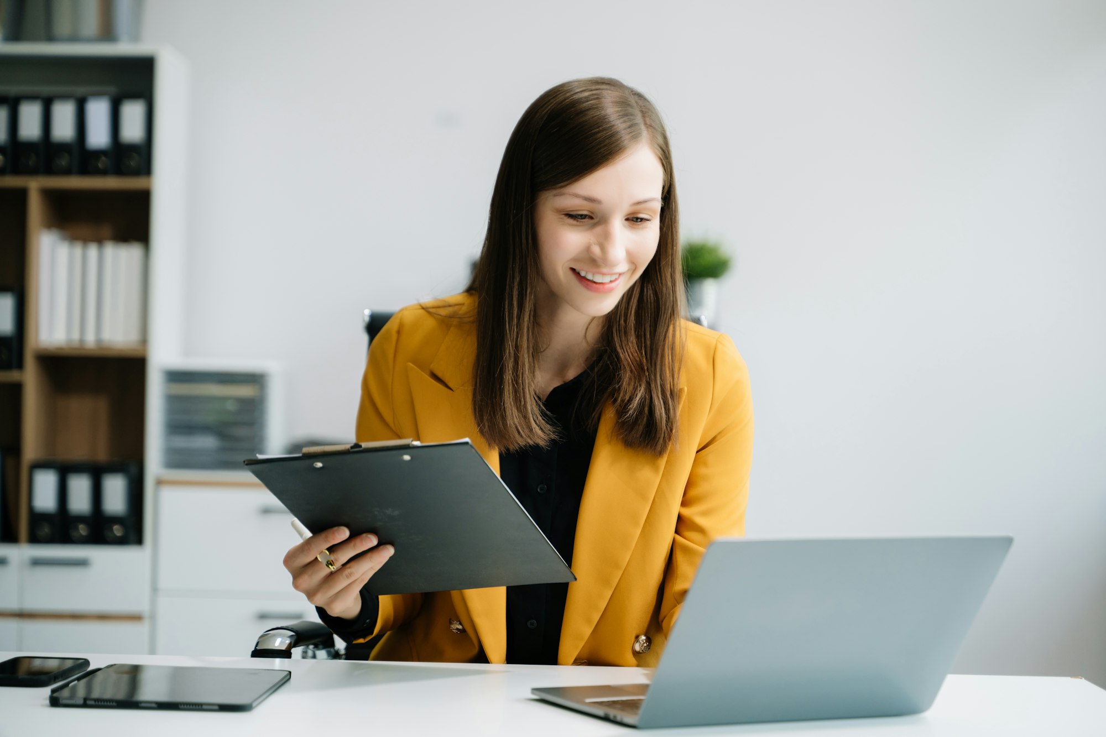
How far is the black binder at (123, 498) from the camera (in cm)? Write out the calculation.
Endpoints: (120, 462), (120, 544)
Physical size ≈ 23.8 cm
Size in pixels = 544 − 462 = 82 px
Focal length ≈ 890 px
Distance from the camera = focal length × physical size / size in pixels = 890 × 23.8 / 82 = 258.3 cm
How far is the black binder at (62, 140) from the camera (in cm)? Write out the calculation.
Endpoints: (63, 97), (63, 174)
Physical size ≈ 22.6 cm
Size in pixels = 174 − 97 = 77 px
Distance from the camera = focal length × physical size / size in pixels = 890 × 22.6 / 77 = 261.2 cm
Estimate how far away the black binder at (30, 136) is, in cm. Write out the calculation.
Endpoints: (30, 98), (28, 174)
Physical size ≈ 22.4 cm
Size in pixels = √((30 − 28)² + (174 − 98)²) = 76 px
Distance from the camera = focal length × physical size / size in pixels = 890 × 22.4 / 76 = 262.3 cm
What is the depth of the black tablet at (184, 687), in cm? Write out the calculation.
Endpoints: (61, 684), (276, 690)
Physical size ≈ 20.6 cm
Size in pixels = √((276 − 61)² + (690 − 684)²) = 215 px
Distance from the camera = focal length × physical size / size in pixels = 890 × 20.6 / 215 = 85.3 cm
